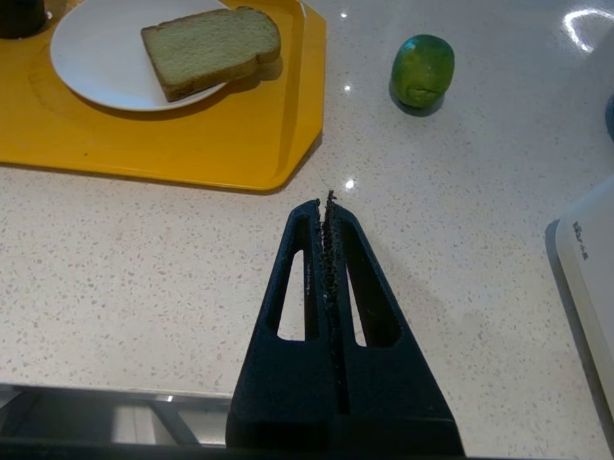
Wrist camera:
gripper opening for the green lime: 60 mm
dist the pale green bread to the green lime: 212 mm
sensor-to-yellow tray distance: 394 mm
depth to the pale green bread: 424 mm
